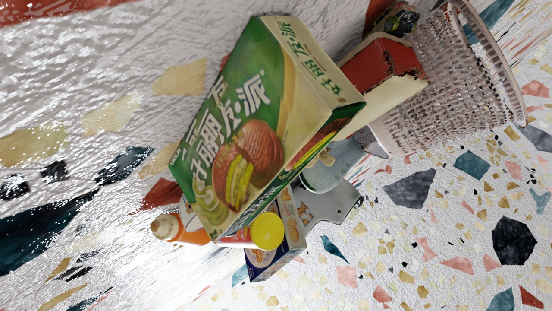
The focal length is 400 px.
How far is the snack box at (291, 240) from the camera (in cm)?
85.1
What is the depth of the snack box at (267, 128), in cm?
41.6
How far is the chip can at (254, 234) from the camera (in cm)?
81.8
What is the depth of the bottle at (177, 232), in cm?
66.3
